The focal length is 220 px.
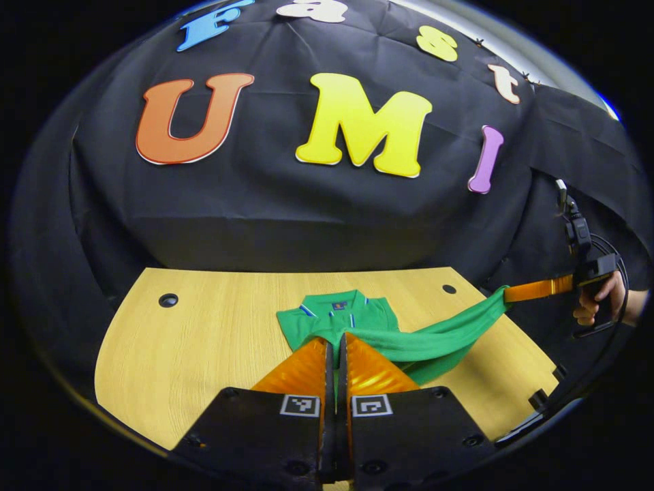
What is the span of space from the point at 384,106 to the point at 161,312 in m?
0.727

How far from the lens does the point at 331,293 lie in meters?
0.492

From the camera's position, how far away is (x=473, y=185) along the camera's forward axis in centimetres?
55.9

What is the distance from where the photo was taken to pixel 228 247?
507 millimetres

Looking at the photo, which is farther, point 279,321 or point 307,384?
point 279,321

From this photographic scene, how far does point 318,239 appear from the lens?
0.556 meters

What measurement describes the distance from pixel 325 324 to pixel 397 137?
51.3cm

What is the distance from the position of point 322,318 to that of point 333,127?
0.464 meters

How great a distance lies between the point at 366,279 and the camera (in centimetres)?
57.9

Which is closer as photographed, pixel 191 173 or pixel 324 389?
pixel 324 389

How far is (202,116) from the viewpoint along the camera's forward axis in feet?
1.138

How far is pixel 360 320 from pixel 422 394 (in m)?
0.369

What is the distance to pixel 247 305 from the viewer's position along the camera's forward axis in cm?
42.3

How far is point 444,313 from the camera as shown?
0.465m

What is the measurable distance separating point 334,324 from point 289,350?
105 millimetres

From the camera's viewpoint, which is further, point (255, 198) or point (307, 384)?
point (255, 198)

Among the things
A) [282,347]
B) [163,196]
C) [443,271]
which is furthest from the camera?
[443,271]

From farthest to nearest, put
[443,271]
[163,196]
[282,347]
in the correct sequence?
1. [443,271]
2. [163,196]
3. [282,347]

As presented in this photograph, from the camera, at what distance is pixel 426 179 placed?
527mm

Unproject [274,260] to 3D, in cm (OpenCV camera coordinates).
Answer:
(-13.8, 4.5, 55.6)

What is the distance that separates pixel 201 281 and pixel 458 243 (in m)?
0.821

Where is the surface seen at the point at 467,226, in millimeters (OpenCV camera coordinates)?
(497, -78, 657)

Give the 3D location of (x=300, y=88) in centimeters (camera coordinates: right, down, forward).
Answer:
(-6.6, -39.6, 36.6)
